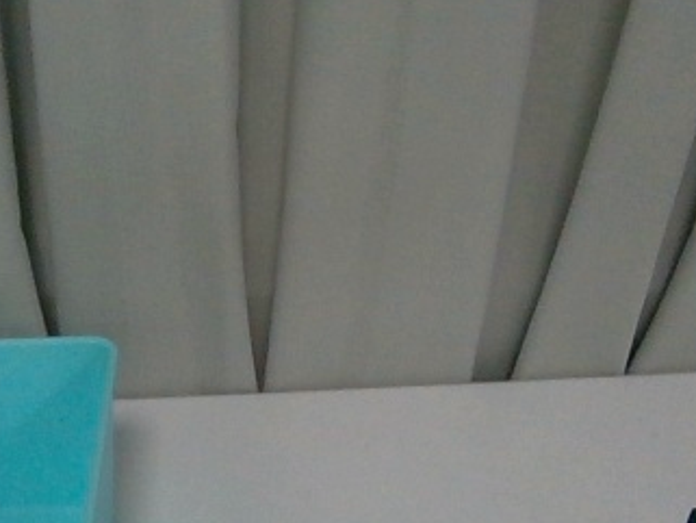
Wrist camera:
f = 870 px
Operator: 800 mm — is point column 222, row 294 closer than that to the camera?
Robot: yes
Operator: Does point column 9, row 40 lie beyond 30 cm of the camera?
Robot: yes
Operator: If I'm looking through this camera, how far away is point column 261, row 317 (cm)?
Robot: 52.5 cm
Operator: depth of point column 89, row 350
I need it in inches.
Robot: 15.6 in
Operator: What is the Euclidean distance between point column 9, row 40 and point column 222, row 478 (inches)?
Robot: 10.0 in
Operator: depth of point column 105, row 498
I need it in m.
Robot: 0.374 m
